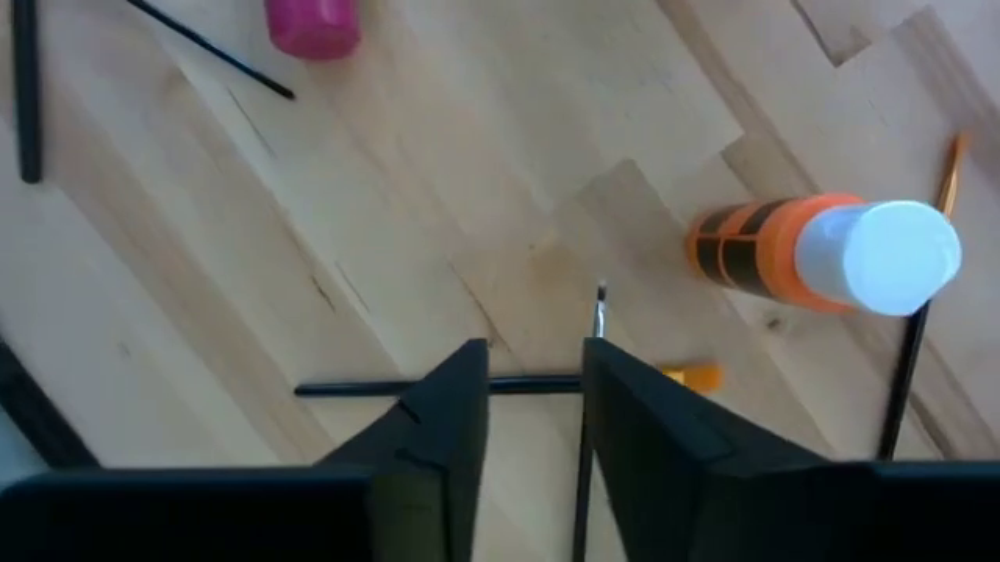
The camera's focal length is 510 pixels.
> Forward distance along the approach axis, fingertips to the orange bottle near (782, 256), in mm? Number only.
39
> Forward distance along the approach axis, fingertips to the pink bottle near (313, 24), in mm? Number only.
110
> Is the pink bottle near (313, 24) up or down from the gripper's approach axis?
up
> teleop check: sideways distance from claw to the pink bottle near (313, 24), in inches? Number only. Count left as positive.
3.1
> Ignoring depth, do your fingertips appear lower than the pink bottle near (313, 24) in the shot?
yes
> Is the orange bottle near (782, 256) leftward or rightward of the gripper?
right
